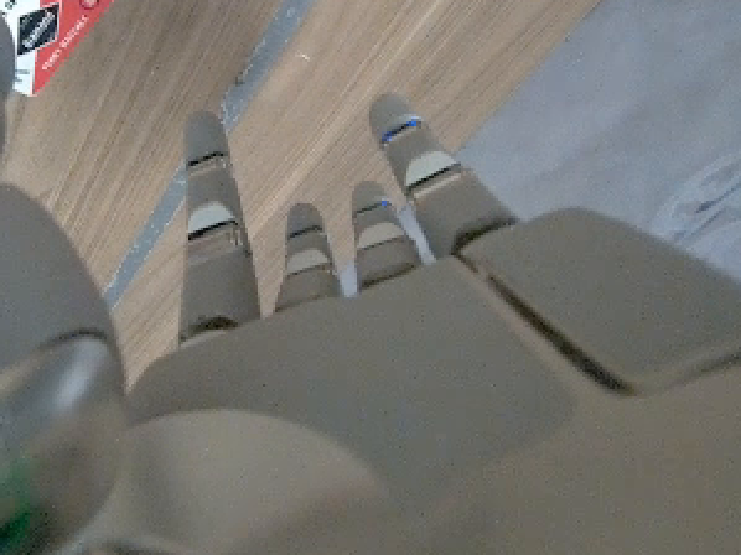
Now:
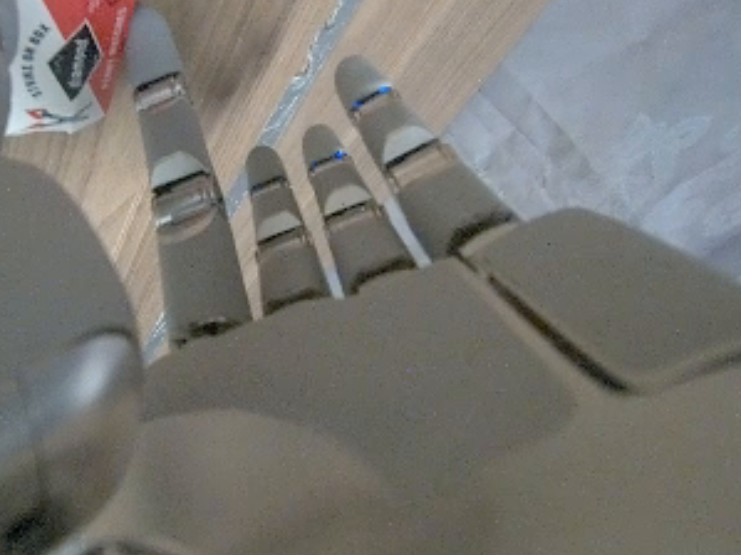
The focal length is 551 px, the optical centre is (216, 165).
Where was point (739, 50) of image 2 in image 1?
[630, 189]
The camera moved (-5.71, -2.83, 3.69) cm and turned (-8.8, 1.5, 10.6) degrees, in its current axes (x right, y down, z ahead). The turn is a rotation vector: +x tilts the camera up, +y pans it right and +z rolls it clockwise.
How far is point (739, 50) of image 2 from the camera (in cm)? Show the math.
Same point in image 1: (630, 189)
Lens distortion: small, but non-square pixels can throw off triangulation
Depth by eye ≈ 33.7 cm
